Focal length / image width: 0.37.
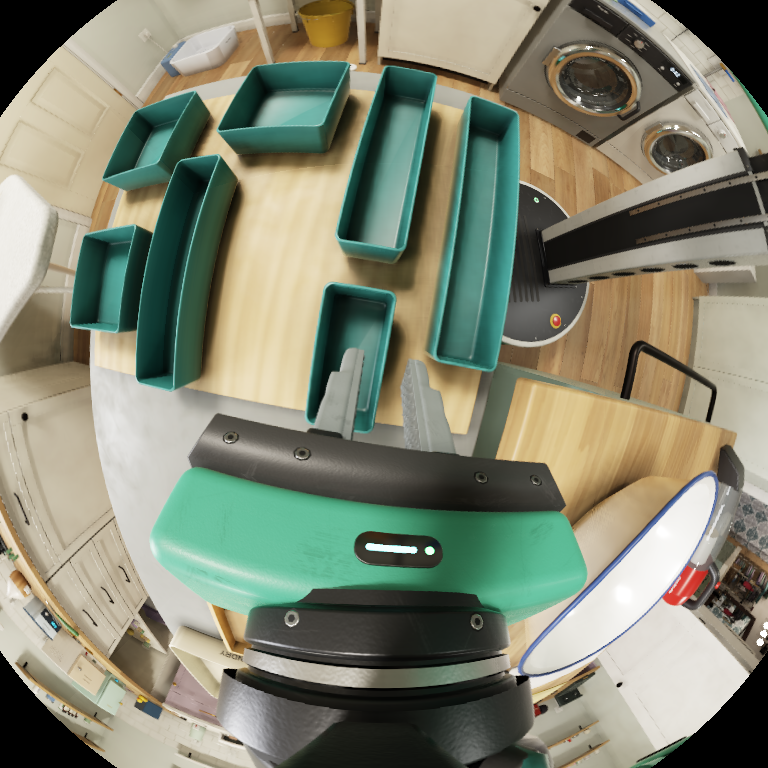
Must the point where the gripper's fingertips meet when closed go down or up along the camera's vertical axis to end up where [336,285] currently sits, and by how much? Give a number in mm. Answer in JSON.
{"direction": "up", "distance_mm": 56}

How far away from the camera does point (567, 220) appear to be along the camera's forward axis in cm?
57.3

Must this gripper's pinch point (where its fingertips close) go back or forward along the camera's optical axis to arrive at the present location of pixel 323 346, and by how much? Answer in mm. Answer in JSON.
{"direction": "forward", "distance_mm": 46}

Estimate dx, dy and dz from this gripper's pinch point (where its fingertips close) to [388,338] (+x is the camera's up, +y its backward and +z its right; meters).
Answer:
(0.021, -0.019, 0.003)

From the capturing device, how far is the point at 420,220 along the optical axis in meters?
0.21

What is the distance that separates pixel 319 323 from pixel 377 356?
6.2 centimetres

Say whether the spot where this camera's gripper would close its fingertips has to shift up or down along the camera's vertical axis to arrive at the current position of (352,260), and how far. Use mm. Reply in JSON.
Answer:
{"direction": "up", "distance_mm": 92}

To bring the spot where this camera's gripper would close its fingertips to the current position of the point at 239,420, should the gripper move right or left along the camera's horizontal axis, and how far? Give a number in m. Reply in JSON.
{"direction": "left", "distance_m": 0.042}

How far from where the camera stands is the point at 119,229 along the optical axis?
0.15m

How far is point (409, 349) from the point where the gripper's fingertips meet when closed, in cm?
7.3

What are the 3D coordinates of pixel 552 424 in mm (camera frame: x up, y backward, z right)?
(-33, -197, 136)

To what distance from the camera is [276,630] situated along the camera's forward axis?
0.03 meters

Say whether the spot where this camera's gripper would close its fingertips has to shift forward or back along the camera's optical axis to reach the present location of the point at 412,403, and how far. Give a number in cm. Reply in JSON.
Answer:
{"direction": "back", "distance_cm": 3.9}

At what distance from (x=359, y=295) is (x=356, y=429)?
0.10 m

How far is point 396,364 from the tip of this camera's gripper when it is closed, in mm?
69

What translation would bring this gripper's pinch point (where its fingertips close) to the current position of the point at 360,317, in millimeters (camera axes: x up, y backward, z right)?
(44, -56, -18)

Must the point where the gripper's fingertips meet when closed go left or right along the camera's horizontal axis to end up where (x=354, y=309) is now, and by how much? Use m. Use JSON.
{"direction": "left", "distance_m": 0.023}

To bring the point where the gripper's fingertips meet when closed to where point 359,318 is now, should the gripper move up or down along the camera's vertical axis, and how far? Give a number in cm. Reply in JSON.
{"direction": "up", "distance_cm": 4.3}

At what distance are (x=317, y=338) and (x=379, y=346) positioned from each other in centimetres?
5.9

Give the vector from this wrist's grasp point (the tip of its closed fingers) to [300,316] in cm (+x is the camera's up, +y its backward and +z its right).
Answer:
(4.6, -5.6, -6.8)
